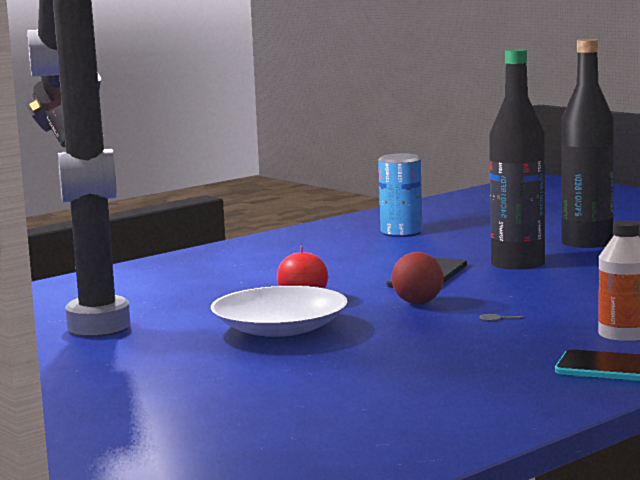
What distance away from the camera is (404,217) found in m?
2.18

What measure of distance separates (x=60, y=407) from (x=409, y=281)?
1.652ft

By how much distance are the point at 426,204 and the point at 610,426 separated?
3.557 ft

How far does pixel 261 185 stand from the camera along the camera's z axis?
697.1cm

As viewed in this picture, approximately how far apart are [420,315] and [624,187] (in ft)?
2.88

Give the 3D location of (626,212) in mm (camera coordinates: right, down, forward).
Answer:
(501, -45, 2300)

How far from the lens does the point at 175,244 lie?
3906 millimetres

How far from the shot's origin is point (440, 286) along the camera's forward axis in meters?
1.79

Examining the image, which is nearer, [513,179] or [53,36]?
[53,36]

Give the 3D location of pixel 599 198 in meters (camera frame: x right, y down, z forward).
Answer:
(0.408, -0.061, 2.055)

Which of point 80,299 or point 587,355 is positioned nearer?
point 587,355

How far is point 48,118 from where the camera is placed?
2.10m

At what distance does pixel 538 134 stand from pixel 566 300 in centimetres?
25.9

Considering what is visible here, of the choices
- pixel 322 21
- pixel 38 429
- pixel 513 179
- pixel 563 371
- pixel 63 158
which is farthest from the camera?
pixel 322 21

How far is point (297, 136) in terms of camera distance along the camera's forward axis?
22.779ft

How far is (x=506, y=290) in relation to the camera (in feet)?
6.09

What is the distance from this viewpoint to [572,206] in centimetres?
206.7
